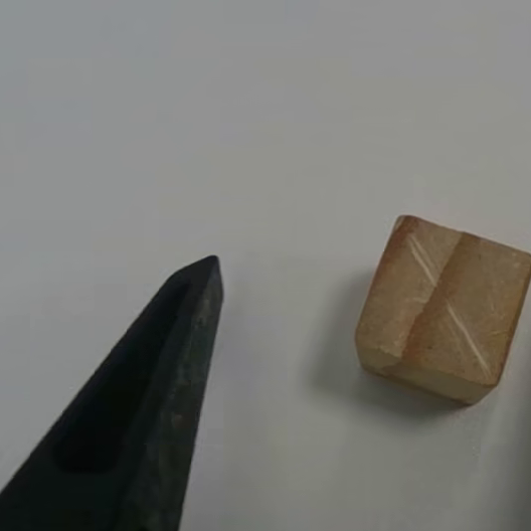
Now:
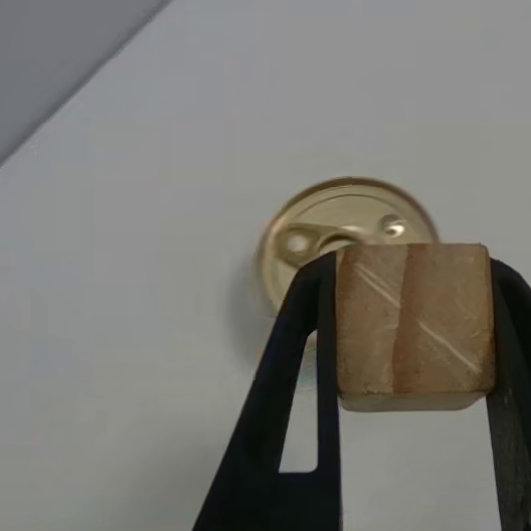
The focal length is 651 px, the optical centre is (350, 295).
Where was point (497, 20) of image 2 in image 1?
out of view
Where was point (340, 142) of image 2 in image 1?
out of view
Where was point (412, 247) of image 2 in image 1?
moved
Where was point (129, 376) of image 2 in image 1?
out of view
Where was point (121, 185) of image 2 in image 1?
out of view
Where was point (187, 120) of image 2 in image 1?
out of view
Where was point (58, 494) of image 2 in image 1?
out of view
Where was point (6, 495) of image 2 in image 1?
out of view
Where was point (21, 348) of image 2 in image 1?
out of view
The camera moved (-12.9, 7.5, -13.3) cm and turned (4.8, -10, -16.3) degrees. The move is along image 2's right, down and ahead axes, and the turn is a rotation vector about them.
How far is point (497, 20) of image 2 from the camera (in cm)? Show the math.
In image 1: out of view, so can't triangulate
Depth: about 31.9 cm
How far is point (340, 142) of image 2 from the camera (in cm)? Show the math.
In image 1: out of view, so can't triangulate
Depth: about 30.3 cm
